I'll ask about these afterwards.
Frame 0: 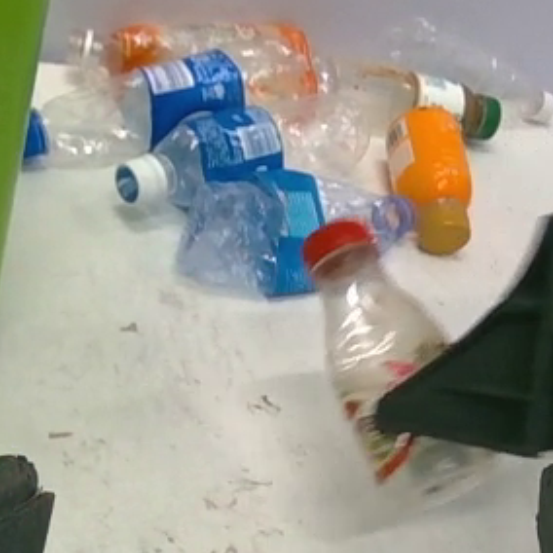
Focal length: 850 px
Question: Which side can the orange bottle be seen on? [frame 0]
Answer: right

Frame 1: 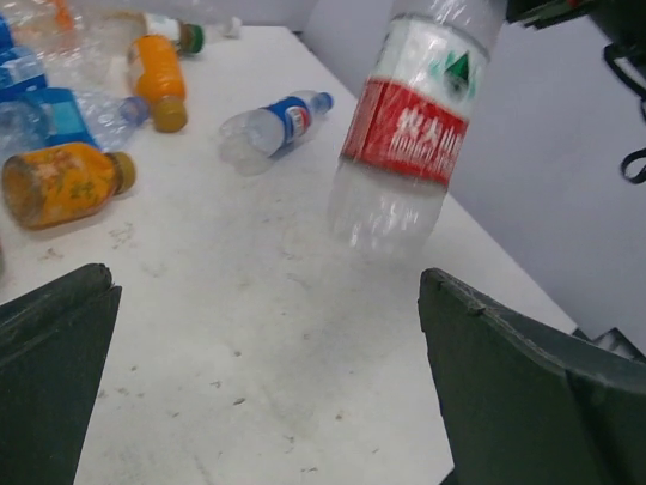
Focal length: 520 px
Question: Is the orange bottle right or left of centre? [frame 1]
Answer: left

